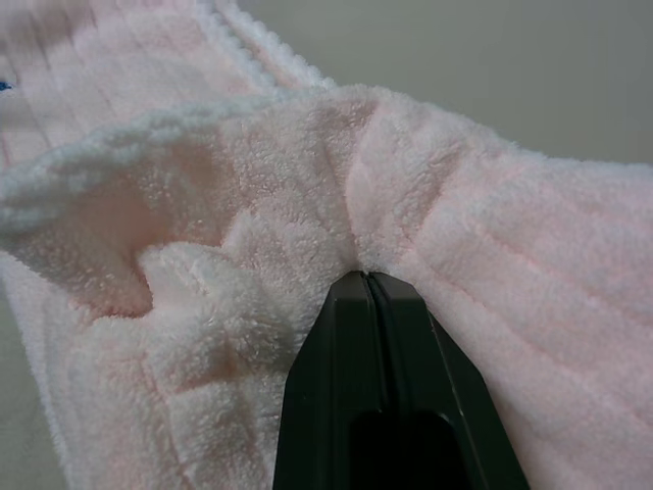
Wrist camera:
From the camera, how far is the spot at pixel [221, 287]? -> 0.074 m.
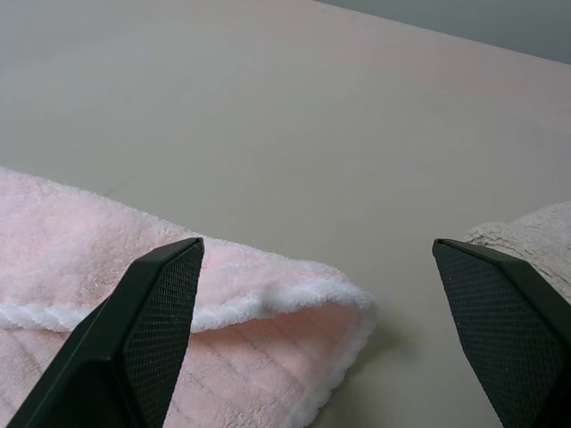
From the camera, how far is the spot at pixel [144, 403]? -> 0.064 m.
